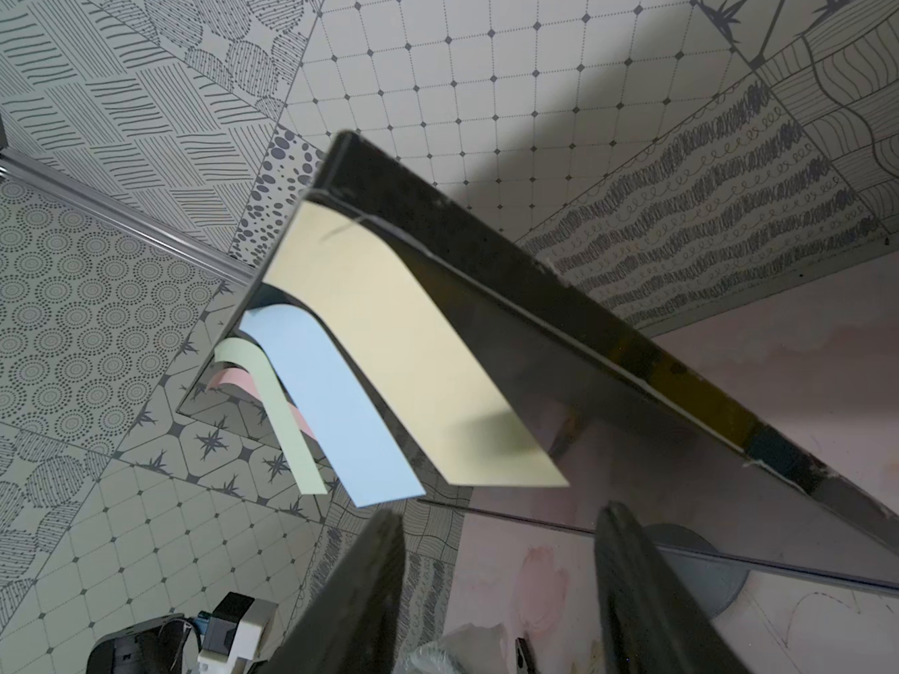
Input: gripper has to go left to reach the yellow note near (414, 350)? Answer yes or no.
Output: yes
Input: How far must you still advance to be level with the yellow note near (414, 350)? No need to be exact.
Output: 25 mm
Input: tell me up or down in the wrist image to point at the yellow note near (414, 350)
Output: up
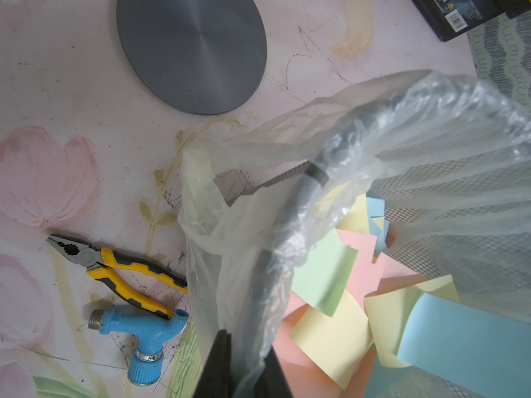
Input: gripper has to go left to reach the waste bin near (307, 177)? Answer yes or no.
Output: no
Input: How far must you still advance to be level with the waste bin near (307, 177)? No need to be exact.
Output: 16 mm
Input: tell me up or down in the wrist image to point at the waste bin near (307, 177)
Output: up
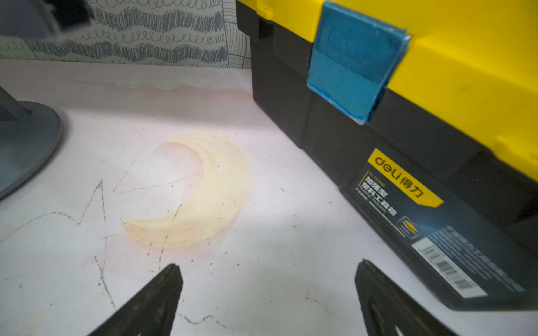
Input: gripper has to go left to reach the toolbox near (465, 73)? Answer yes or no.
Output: no
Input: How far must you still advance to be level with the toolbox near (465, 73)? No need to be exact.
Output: 33 mm
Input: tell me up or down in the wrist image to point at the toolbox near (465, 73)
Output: up
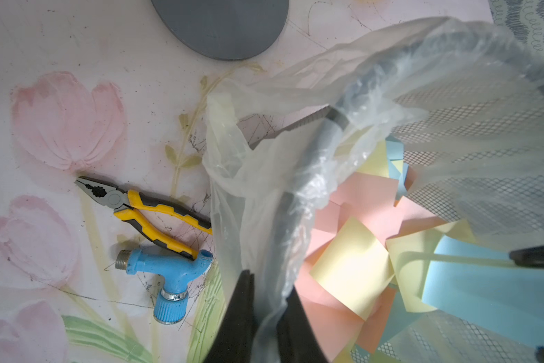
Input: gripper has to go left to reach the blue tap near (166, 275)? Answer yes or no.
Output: yes
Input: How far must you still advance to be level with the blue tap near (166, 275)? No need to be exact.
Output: 129 mm
